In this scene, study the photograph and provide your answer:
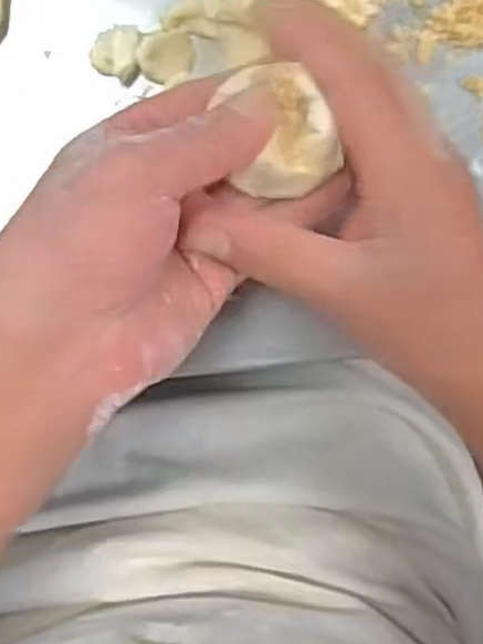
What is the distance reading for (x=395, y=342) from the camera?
0.31 meters

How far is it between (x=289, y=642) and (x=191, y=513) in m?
0.08

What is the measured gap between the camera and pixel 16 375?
260 mm

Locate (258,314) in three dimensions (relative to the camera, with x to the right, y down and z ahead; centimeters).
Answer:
(0.8, -0.4, 39.0)

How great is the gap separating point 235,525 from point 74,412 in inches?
7.79

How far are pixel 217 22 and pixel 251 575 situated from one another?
261 mm

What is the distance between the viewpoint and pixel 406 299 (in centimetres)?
30.8

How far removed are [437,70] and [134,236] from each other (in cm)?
20.0

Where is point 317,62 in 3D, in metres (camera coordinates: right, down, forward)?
(0.027, -0.091, 0.299)

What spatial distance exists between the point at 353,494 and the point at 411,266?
199 mm

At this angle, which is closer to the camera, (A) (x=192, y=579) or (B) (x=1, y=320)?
(B) (x=1, y=320)

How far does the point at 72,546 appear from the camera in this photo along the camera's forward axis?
0.44 metres

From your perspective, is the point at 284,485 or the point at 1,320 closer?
the point at 1,320

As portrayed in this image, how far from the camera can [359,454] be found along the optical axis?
1.565 feet

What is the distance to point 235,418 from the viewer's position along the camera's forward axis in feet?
1.56

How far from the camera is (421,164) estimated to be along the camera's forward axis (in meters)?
0.30

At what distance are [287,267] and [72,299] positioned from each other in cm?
8.2

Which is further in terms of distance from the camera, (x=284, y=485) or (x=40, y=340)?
(x=284, y=485)

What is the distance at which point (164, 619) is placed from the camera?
16.33 inches

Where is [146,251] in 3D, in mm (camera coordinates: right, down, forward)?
(-29, -22, 273)

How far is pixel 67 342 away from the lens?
263mm
